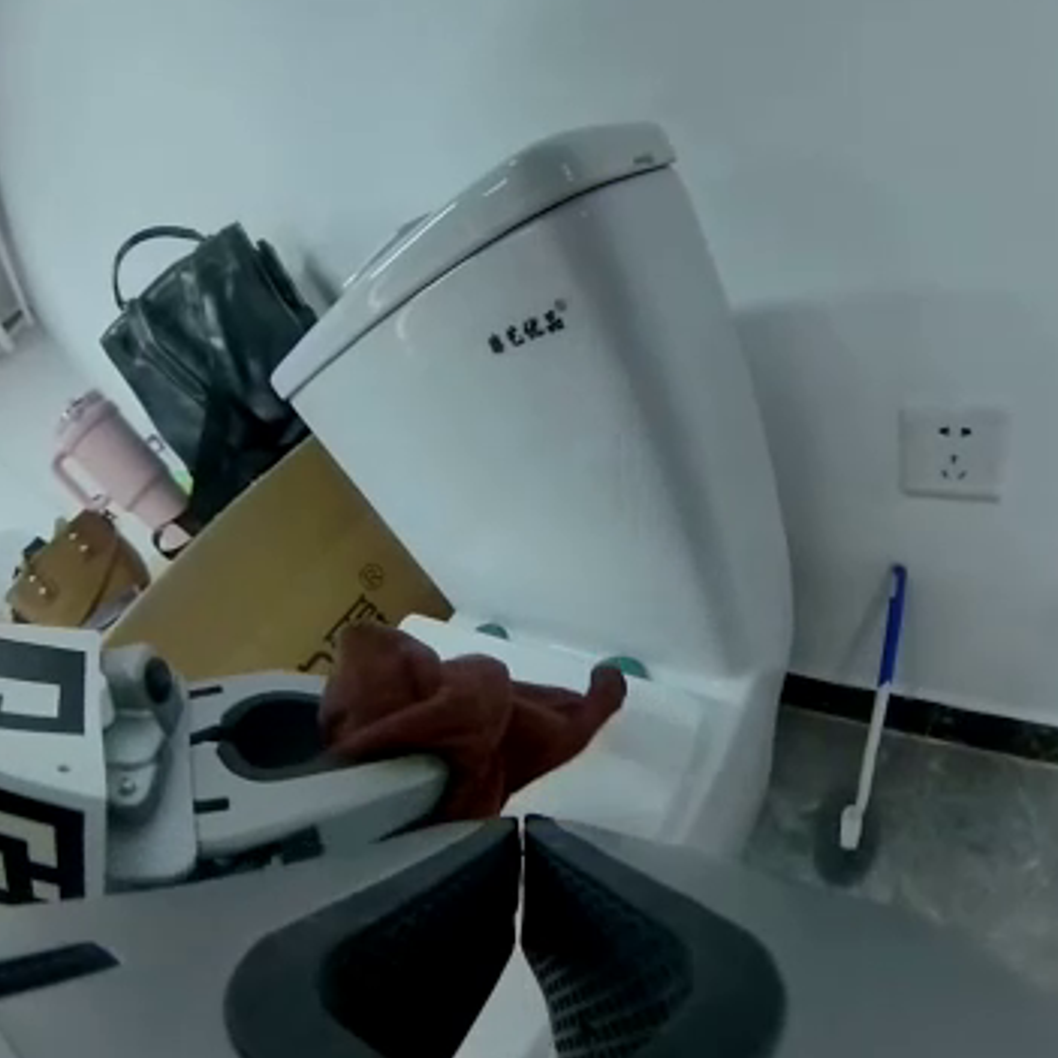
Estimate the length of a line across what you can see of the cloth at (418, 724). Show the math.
True span ≈ 10.8 cm
Endpoints: (321, 706), (575, 754)
Span in the image = √((575 - 321)² + (754 - 706)²) = 258 px
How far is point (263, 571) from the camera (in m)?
0.479
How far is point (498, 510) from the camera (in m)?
0.313
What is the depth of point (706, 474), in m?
0.218
